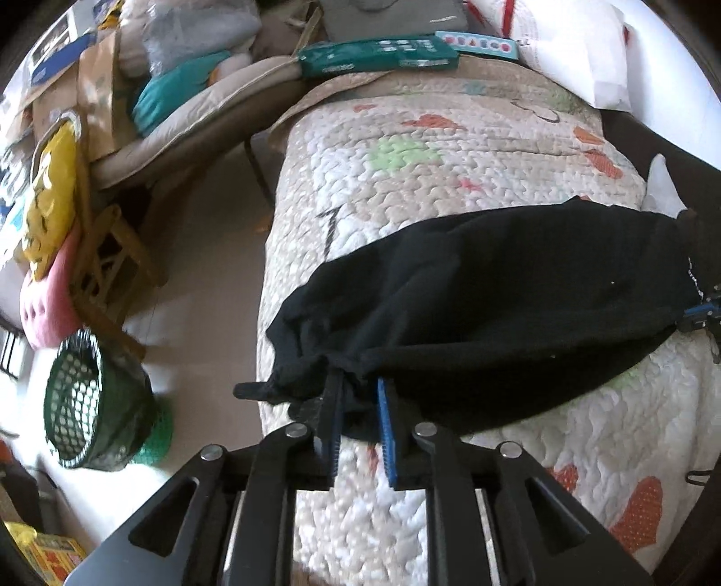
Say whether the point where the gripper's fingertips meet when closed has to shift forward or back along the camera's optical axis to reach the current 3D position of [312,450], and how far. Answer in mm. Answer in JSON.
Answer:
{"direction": "back", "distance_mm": 59}

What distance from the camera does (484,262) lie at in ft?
0.539

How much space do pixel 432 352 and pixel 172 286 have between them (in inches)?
31.86

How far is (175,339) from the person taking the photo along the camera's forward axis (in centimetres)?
58.9

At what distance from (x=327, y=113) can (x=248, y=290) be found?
43.5 centimetres

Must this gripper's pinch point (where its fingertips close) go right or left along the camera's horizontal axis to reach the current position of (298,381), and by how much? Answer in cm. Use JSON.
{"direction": "left", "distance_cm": 3.1}

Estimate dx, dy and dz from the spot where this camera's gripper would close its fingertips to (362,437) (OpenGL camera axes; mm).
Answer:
(2, -45, -20)

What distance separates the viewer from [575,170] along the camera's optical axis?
0.291 meters

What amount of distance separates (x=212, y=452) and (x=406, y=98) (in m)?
0.557

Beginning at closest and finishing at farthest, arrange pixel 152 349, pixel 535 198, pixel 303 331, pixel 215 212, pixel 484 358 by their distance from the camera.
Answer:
pixel 484 358 < pixel 303 331 < pixel 535 198 < pixel 152 349 < pixel 215 212

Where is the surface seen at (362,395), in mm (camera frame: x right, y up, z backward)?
(2, -42, -121)

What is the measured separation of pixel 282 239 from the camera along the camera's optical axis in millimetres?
291

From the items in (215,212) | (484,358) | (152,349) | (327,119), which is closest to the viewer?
(484,358)

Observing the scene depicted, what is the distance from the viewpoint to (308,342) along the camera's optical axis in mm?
182

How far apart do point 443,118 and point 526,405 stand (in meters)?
0.413

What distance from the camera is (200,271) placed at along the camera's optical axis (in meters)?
0.690

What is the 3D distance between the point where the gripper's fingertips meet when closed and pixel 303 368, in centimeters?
3.0

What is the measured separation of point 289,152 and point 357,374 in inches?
15.46

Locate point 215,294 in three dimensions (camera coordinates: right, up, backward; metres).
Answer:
(-0.366, 0.023, -0.642)

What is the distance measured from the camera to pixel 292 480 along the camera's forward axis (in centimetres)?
6.2

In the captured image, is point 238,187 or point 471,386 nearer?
point 471,386

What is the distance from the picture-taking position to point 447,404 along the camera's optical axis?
5.31 inches

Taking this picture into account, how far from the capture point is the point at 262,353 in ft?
0.784

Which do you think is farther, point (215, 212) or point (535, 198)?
point (215, 212)

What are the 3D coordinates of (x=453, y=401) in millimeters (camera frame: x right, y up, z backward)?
(50, -52, -134)

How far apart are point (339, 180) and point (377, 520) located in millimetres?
312
